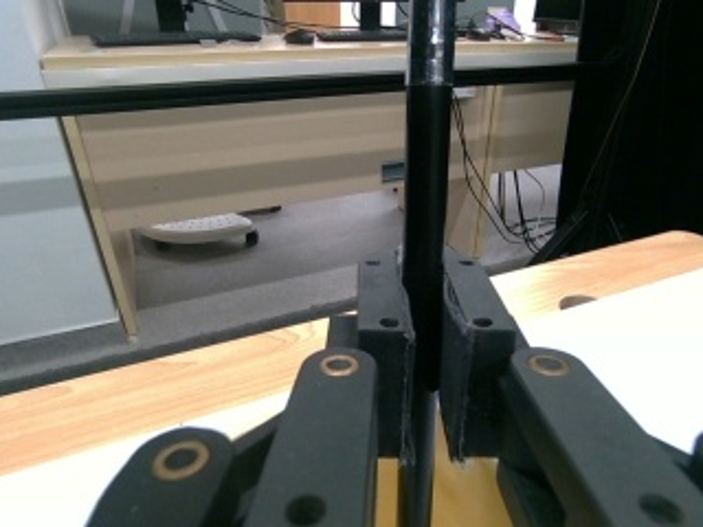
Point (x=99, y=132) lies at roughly 1.14 metres from the camera.
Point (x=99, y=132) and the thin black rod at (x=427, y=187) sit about 1.25 metres from each other.
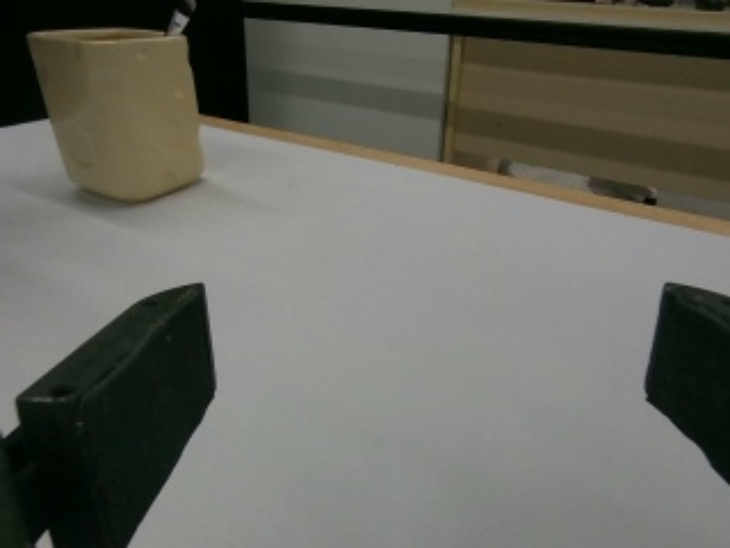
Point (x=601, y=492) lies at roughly 0.16 metres from the camera.
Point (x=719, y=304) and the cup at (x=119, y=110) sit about 0.36 metres from each other.
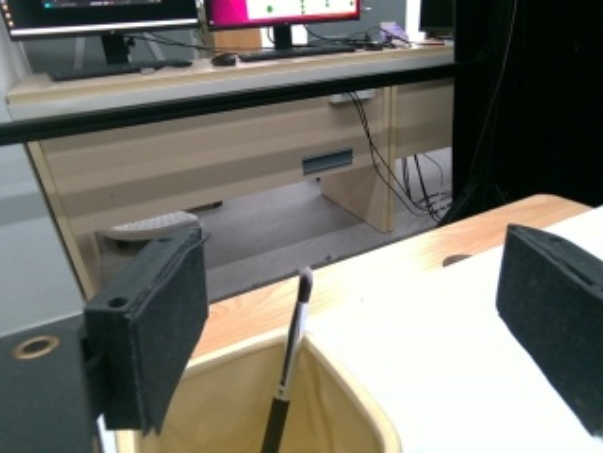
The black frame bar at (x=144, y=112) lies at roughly 0.91 metres from the camera.
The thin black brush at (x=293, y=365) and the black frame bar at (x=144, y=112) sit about 0.88 metres from each other.
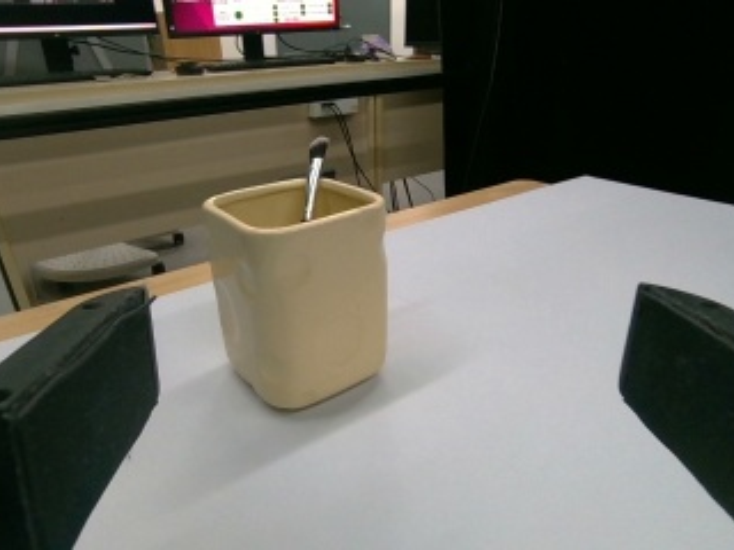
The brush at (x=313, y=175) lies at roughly 0.30 metres from the camera.
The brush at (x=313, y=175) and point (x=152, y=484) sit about 0.19 metres from each other.
